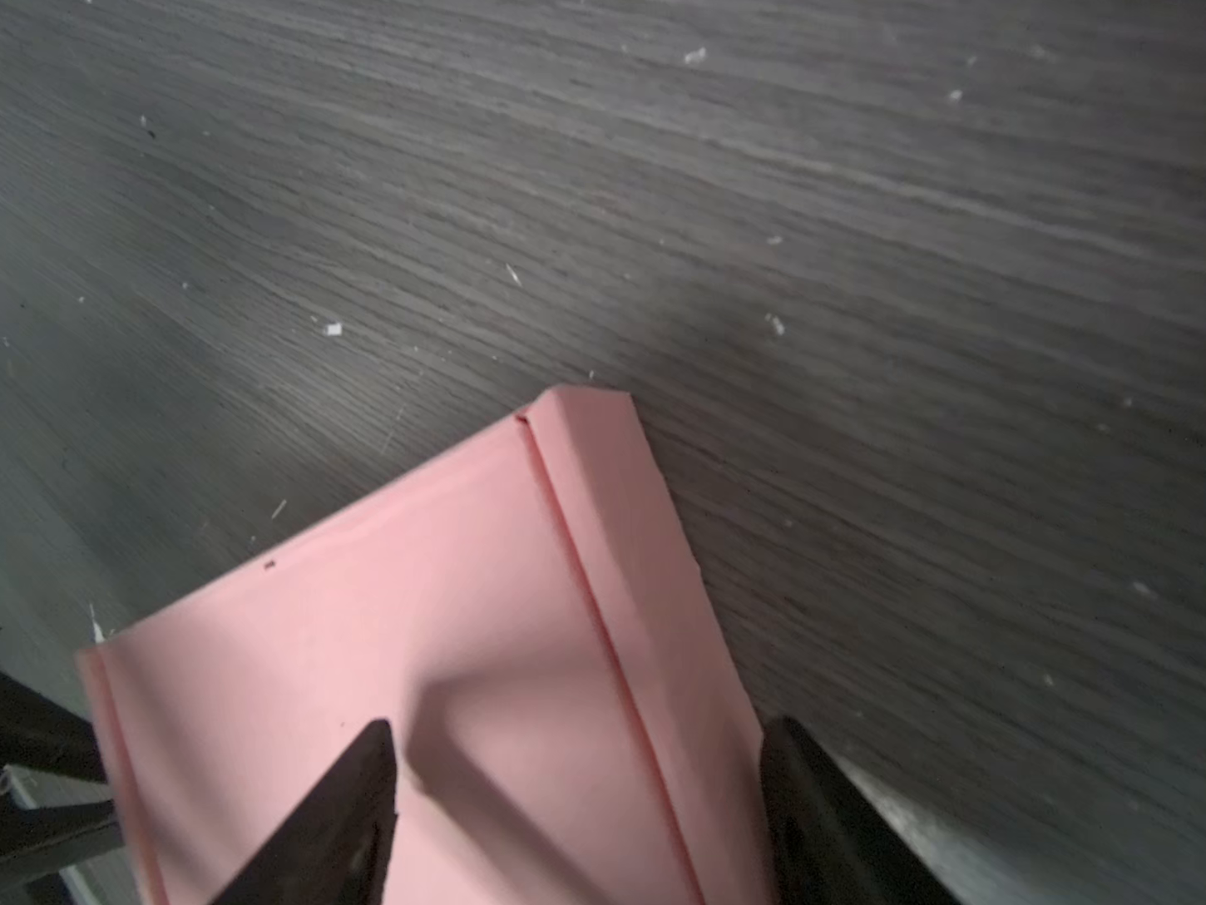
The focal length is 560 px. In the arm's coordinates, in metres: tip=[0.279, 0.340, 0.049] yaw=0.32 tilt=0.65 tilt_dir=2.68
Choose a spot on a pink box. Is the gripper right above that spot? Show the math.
Pink box: at (493, 607)
Spot straight below the gripper: (576, 746)
Gap right in the picture ≈ -0.010 m
Gap up in the picture ≈ 0.022 m
Picture right, in the arm's axes = (cos(yaw), sin(yaw)) = (cos(0.32), sin(0.32)) = (0.949, 0.315)
Picture up, in the arm's axes = (-sin(yaw), cos(yaw)) = (-0.315, 0.949)
Move = gap right × picture right + gap up × picture up = -0.010 × (0.949, 0.315) + 0.022 × (-0.315, 0.949) = (-0.016, 0.018) m
New position = tip + move = (0.279, 0.340) + (-0.016, 0.018) = (0.263, 0.358) m
Distance to move = √((-0.016)² + 0.018²) = 0.024 m
Lined up (within 0.02 m)? 0.024 ≥ 0.02, so no
